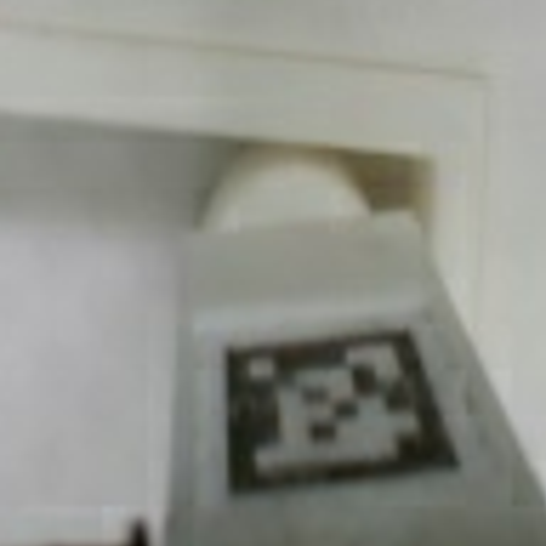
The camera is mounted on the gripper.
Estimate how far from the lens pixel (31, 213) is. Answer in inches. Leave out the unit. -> 5.9
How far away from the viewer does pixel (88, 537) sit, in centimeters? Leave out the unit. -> 15.8
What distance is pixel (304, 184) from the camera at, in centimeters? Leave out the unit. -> 12.7
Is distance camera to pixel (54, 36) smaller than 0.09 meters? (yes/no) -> no
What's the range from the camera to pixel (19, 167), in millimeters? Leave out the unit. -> 150
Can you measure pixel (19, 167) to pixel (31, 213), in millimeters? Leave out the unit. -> 5
